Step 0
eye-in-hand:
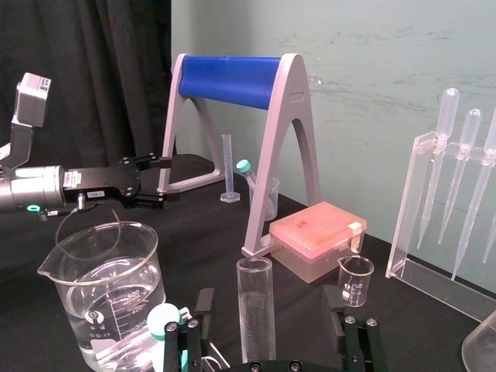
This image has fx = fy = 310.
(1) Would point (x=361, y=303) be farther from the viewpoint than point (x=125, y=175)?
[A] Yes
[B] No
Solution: B
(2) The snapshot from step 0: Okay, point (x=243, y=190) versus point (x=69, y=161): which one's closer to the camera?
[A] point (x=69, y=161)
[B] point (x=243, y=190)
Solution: B
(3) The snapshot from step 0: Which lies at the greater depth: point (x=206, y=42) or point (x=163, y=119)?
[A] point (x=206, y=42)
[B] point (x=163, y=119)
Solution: A
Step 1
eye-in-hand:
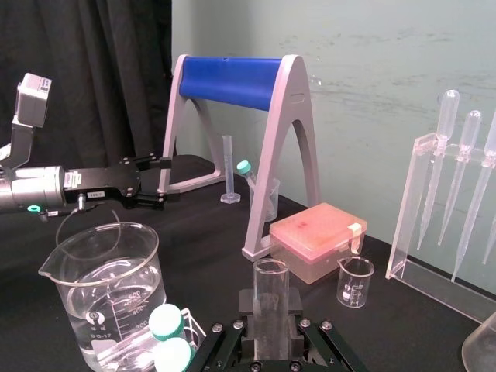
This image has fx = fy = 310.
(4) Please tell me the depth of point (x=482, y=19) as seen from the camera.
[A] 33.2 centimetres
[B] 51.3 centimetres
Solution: B
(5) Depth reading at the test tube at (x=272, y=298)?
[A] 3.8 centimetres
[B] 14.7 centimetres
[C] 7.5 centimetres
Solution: B
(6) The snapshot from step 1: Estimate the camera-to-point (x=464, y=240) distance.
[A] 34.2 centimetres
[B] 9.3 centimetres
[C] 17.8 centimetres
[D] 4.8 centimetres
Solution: A
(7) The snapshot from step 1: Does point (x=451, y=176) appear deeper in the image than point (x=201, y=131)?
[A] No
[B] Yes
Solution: A
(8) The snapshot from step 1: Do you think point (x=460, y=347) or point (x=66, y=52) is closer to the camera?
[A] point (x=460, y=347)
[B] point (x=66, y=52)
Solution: A
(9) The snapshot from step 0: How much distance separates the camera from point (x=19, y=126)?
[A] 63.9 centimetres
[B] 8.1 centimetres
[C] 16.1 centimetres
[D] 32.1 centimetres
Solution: D
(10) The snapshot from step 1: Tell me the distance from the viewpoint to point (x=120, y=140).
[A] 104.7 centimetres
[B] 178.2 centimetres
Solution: A
